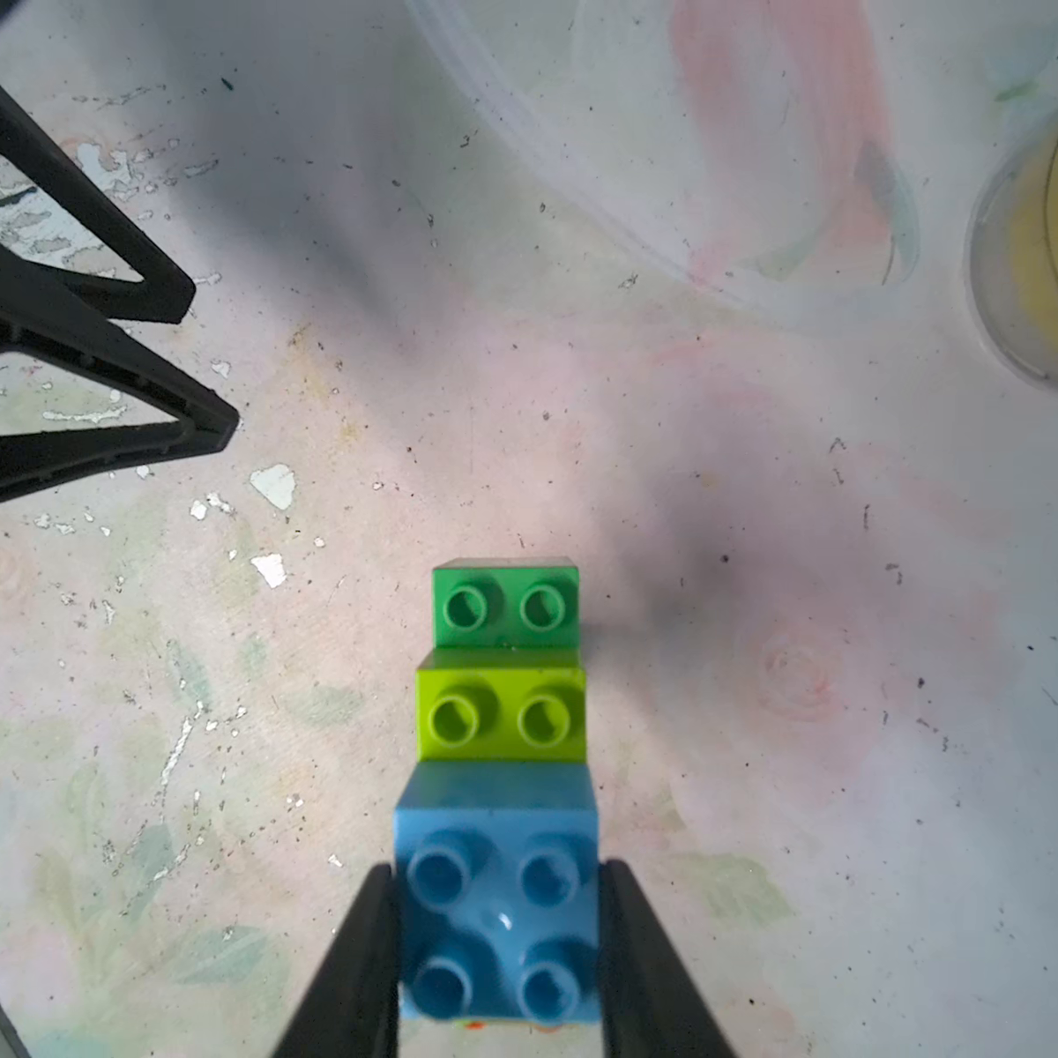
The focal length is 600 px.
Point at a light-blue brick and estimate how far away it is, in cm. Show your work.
Pixel: (495, 924)
Opposite edges: (400, 893), (596, 891)
Apparent size = √((596 - 400)² + (893 - 891)²) = 196 px
True size ≈ 2.9 cm
Distance from the camera = focal length · true size / apparent size = 600 · 2.9 / 196 = 8.9 cm
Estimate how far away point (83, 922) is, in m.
0.283
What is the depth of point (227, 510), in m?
0.270
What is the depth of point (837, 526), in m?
0.252
